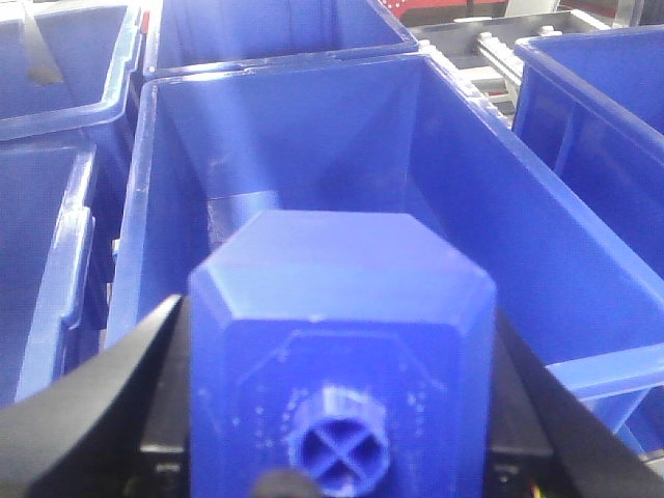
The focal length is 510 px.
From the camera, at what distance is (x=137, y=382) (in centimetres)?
8.2

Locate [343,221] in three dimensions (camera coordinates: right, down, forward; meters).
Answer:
(0.005, -0.001, 0.102)

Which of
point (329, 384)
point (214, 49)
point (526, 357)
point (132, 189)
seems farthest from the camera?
point (214, 49)

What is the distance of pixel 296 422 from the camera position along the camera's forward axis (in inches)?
2.71

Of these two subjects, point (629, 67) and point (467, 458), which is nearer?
point (467, 458)

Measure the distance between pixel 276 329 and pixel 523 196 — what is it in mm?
428

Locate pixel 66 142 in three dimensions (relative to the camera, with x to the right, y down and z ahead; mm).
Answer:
(-239, -79, 493)

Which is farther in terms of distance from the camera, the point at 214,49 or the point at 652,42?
the point at 214,49

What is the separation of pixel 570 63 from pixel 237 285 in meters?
0.74

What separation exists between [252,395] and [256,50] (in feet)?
3.48

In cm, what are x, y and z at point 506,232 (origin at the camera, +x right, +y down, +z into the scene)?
(17.7, 0.7, 48.5)

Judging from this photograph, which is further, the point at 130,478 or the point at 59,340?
the point at 59,340

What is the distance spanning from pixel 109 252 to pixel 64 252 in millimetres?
106

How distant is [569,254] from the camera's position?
0.40 m

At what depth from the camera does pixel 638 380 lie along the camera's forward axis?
0.933 ft

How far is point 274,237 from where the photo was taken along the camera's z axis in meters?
0.09

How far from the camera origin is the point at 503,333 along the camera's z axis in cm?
9.9

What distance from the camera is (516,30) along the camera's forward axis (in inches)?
44.54

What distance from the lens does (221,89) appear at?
60.7cm

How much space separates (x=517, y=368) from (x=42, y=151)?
0.50 m

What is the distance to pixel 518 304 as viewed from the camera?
48.0cm

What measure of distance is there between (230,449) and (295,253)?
0.03 metres

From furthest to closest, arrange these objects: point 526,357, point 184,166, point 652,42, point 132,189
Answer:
point 652,42
point 184,166
point 132,189
point 526,357
